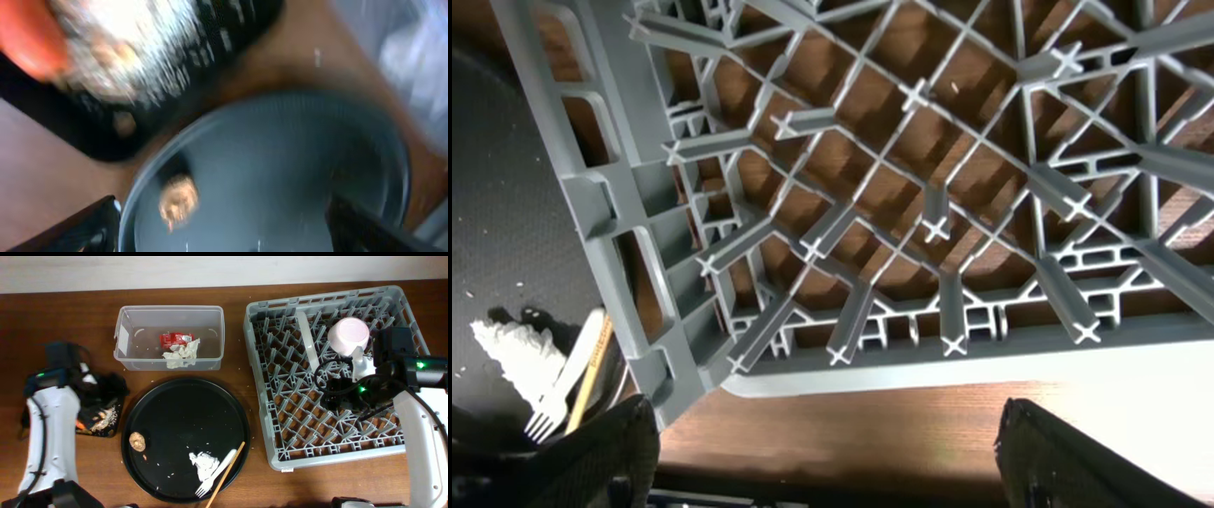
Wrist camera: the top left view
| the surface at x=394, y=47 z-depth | 23.3 cm. |
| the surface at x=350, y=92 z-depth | 24.7 cm. |
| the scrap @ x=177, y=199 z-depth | 23.6 cm. |
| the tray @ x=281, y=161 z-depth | 25.4 cm. |
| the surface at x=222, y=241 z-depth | 27.5 cm. |
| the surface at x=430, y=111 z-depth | 26.6 cm. |
